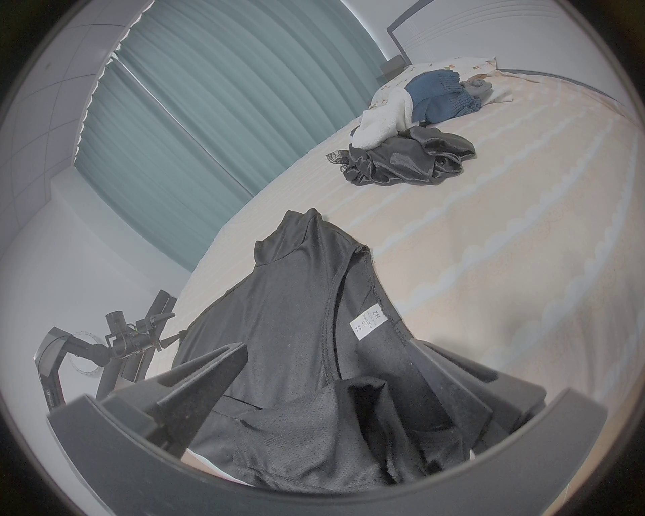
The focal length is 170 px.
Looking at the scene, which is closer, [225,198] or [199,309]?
[199,309]

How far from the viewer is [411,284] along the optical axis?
150 mm

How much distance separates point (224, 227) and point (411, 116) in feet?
4.841

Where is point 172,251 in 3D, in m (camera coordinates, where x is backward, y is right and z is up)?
(-1.967, -2.077, 0.092)

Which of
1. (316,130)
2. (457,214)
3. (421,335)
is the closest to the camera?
(421,335)

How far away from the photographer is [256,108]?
3.561ft

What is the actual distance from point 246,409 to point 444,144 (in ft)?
1.398

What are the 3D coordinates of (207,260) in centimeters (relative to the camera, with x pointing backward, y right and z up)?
(-92.1, -67.3, -1.4)

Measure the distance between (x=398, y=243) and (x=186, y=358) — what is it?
0.514 meters

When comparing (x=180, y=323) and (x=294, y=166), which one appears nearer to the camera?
(x=180, y=323)

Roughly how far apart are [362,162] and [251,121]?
4.678 feet

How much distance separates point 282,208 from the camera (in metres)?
0.558

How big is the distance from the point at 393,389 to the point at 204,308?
547 mm

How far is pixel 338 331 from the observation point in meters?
0.162

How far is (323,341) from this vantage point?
160 mm

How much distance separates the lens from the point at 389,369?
0.110m

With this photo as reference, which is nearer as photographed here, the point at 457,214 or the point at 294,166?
the point at 457,214

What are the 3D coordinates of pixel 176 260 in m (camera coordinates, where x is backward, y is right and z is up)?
(-2.105, -2.119, -0.046)

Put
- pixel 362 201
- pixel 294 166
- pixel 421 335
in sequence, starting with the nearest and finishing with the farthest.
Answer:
pixel 421 335 < pixel 362 201 < pixel 294 166

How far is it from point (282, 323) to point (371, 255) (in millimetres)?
140

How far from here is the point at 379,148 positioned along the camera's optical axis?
0.288 meters

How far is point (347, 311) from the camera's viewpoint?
0.556 feet

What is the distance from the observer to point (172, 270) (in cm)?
201.5
